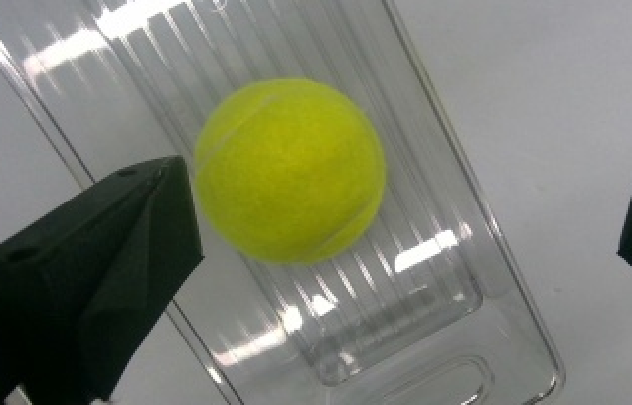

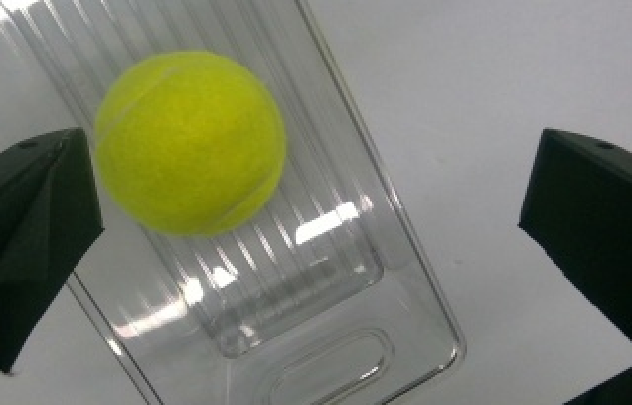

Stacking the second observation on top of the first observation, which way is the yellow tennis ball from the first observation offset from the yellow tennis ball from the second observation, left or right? right
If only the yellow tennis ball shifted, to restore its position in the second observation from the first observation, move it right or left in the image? left
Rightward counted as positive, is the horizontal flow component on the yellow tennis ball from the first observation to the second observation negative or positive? negative
